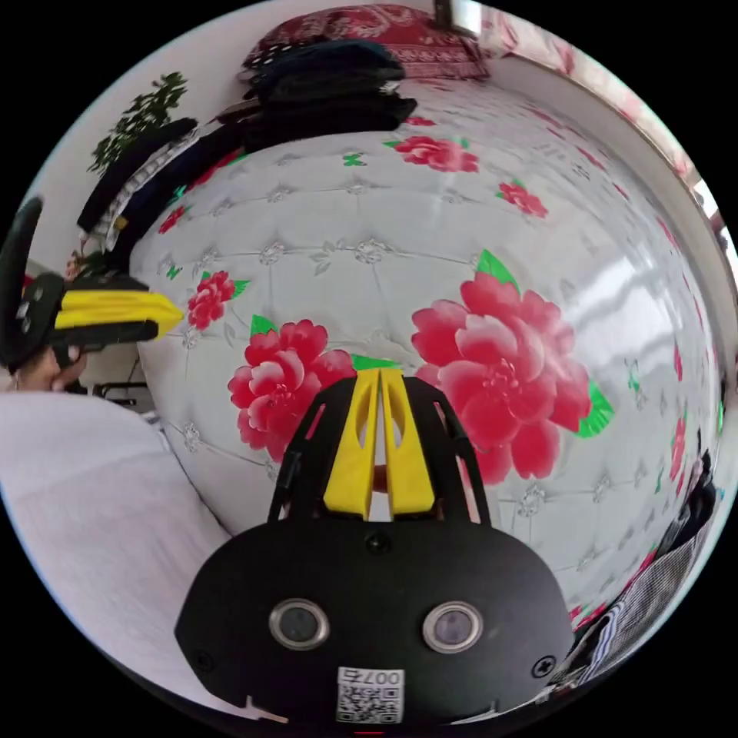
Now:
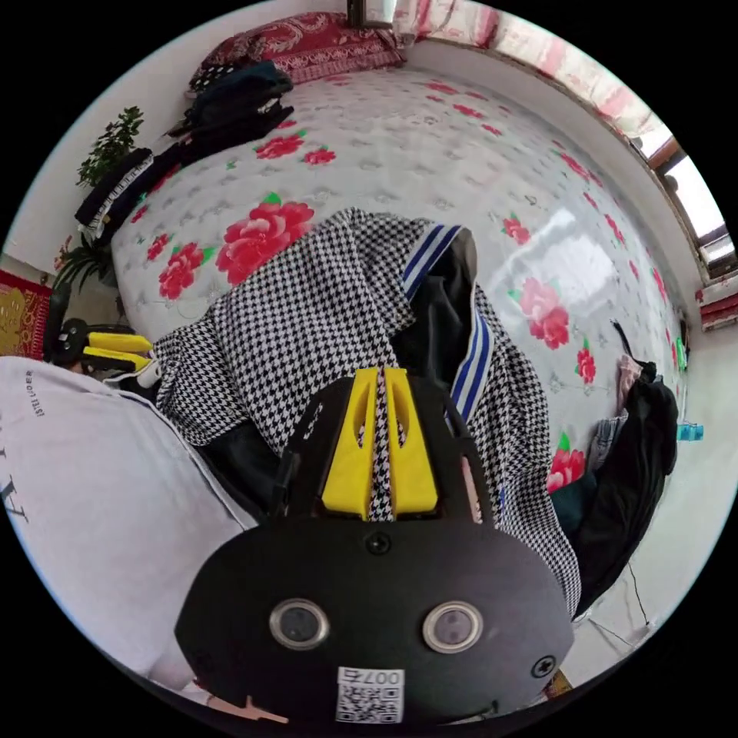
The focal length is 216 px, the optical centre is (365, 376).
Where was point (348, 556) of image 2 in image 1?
on the gripper
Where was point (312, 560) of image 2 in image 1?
on the gripper
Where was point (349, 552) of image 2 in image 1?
on the gripper
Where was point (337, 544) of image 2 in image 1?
on the gripper
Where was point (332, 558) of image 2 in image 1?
on the gripper
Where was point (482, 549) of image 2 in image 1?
on the gripper
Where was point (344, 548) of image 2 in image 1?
on the gripper
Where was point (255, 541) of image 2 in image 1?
on the gripper
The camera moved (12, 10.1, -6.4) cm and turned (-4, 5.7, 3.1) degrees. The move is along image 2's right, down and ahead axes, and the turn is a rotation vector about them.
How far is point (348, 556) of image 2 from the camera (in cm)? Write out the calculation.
Match in image 1: it moves with the camera, so can't triangulate
Estimated depth: about 4.2 cm
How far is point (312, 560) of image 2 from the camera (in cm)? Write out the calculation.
Match in image 1: it moves with the camera, so can't triangulate
Estimated depth: about 4.0 cm
